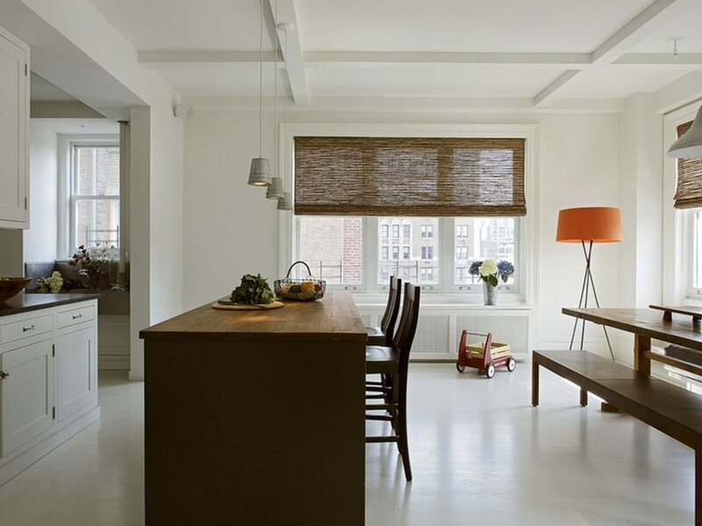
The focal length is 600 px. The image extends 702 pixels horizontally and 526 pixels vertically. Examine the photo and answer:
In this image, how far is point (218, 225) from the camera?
608cm

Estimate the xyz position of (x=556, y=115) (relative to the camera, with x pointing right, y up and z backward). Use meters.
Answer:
(2.12, 1.52, -6.19)

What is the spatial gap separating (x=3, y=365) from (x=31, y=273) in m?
3.12

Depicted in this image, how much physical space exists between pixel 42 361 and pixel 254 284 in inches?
48.5

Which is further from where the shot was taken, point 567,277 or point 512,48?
point 567,277

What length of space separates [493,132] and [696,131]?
10.3 feet

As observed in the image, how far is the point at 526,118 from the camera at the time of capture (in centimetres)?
620

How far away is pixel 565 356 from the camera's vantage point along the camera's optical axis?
4.34m

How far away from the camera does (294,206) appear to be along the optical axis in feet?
20.1

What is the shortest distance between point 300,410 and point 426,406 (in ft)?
7.68

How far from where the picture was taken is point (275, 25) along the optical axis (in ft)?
12.8

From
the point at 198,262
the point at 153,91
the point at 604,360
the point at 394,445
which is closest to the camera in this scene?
the point at 394,445

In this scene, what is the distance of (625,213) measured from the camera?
237 inches

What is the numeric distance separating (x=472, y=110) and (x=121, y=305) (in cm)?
395

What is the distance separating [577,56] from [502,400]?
2773 mm

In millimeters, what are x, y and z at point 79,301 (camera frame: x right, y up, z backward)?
(-1710, -242, -3753)

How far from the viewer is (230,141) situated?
6.07 metres

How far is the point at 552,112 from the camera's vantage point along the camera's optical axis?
20.3ft

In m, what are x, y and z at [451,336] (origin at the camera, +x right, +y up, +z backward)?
(1.01, -0.74, -6.11)

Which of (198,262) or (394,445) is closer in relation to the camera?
(394,445)

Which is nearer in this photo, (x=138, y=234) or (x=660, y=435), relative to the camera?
(x=660, y=435)

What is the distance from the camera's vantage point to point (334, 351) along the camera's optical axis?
2.32 m

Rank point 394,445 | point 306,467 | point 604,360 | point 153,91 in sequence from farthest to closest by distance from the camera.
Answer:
point 153,91, point 604,360, point 394,445, point 306,467
